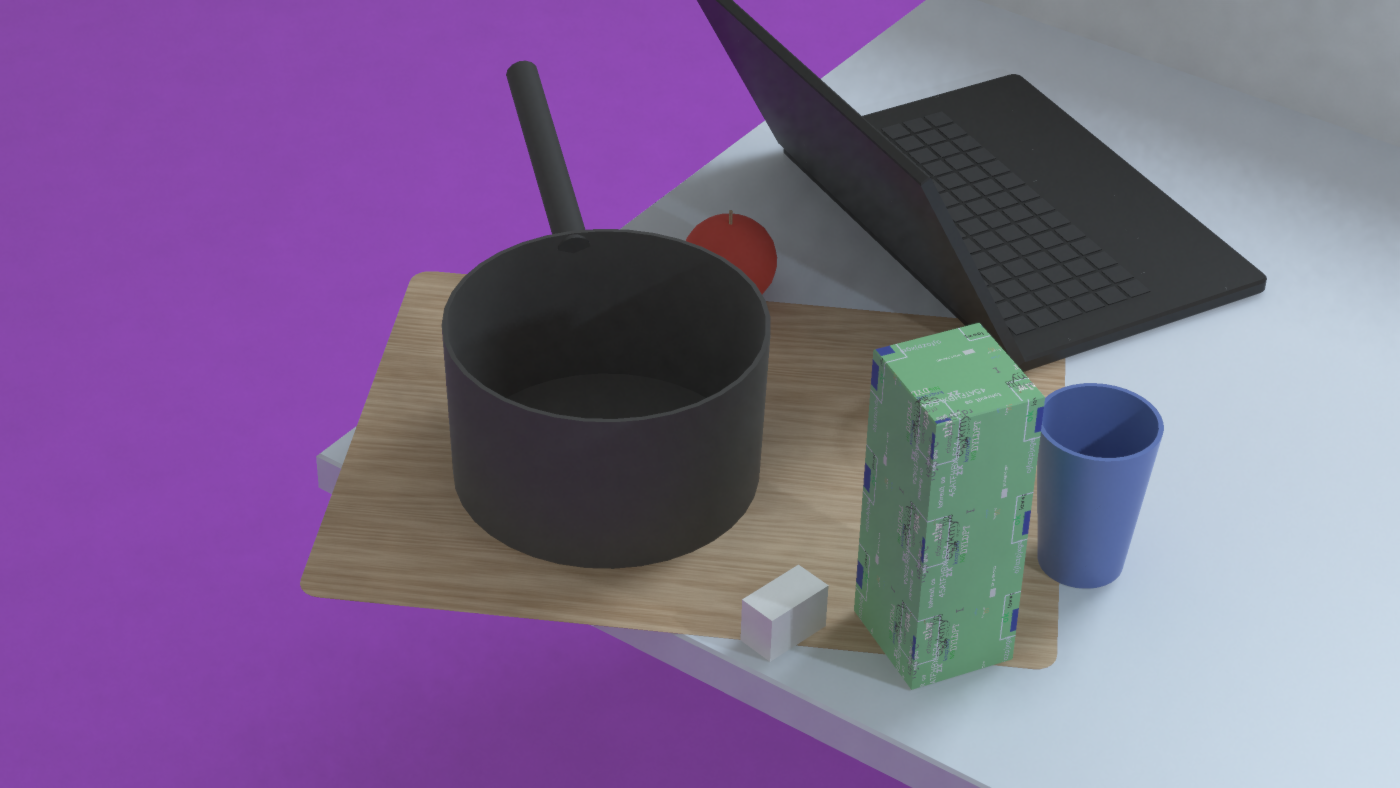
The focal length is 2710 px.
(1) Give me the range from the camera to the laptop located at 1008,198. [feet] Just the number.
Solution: 6.4
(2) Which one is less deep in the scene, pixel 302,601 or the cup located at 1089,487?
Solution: cup located at 1089,487
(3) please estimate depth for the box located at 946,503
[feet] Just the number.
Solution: 4.9
